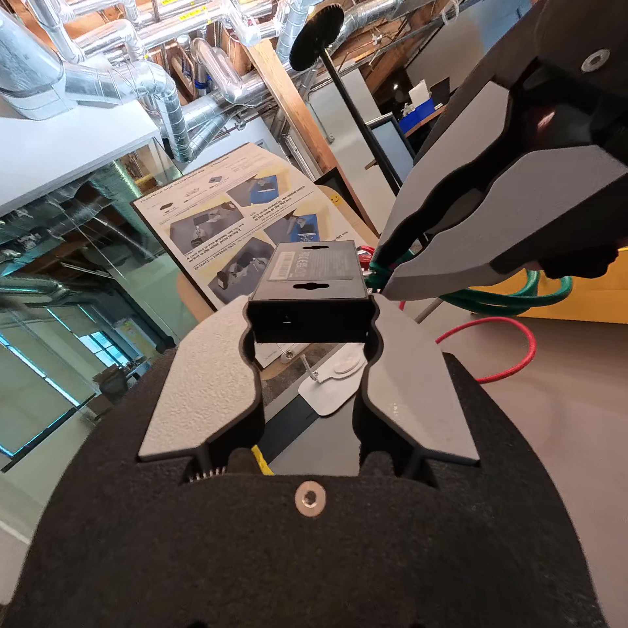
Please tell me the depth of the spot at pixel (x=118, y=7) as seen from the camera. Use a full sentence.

From where the picture was taken, the spot at pixel (x=118, y=7) is about 217 cm away.

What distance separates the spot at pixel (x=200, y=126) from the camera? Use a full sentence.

The spot at pixel (x=200, y=126) has a depth from the camera of 318 cm.

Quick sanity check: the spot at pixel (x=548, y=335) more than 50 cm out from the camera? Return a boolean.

false

